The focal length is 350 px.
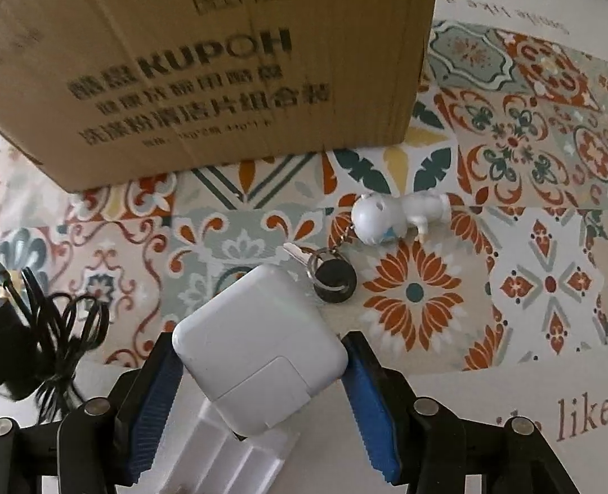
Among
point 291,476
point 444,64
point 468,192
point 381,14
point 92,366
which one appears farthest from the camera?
point 444,64

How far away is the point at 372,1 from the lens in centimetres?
10.6

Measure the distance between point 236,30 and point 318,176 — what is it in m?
0.102

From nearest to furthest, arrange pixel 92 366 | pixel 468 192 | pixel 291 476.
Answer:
pixel 291 476 → pixel 92 366 → pixel 468 192

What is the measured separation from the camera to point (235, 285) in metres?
0.101

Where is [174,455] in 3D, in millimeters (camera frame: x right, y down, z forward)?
(-64, 109, 148)

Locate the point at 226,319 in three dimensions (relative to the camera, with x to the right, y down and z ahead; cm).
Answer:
(-2.2, 2.1, 9.6)

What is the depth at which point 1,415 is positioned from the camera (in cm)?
15.2

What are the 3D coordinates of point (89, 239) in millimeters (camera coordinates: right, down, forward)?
(-139, -5, 196)

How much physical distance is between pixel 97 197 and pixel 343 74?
17.9 centimetres

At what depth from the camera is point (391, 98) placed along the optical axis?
0.526ft

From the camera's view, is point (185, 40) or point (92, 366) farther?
point (92, 366)

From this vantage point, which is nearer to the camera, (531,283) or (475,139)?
(531,283)

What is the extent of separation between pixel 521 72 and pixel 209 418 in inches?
13.43

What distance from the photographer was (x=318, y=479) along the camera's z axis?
0.142m

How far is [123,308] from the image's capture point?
178 mm

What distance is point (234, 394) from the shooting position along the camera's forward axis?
9.0 centimetres

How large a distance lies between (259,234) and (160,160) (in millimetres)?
75

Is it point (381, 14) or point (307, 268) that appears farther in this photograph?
point (307, 268)

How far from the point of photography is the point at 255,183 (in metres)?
0.202

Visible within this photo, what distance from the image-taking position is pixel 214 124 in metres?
0.167

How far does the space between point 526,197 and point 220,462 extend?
0.758 feet

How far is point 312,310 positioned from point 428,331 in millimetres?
94
